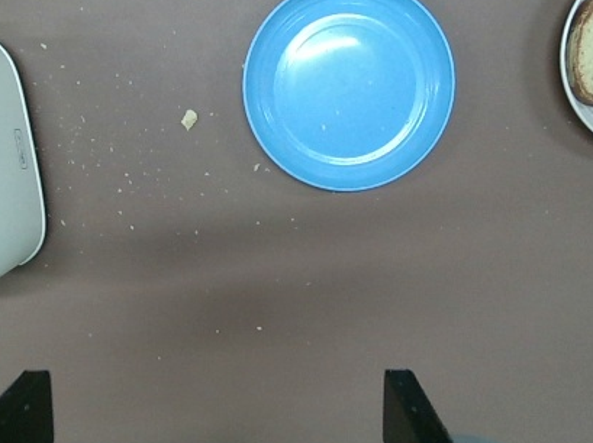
Operator question: is the blue plate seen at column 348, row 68 to the gripper's left in this view? Return a boolean.

false

From the camera, how far is the blue plate (centimeters)?

53.9

Which direction along the image's vertical axis must the gripper shift to point at the blue plate?

up

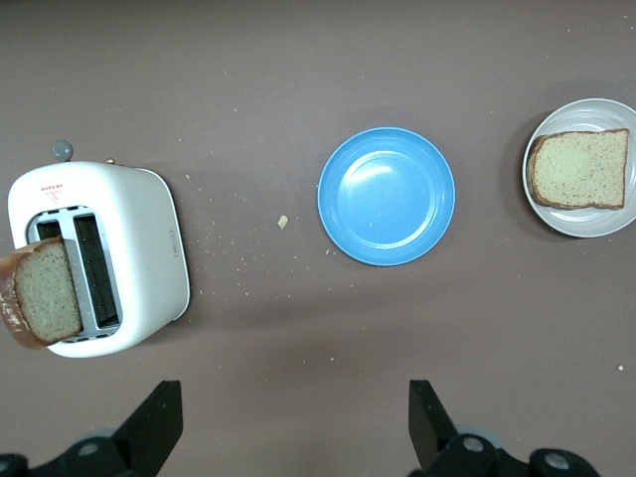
Operator question: is the blue plate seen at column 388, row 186 to the gripper's left in this view? Return a boolean.

false

From the camera, how far is the blue plate (centimeters)?

56.9

Which direction along the image's vertical axis must the gripper shift to point at the toaster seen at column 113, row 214?

up

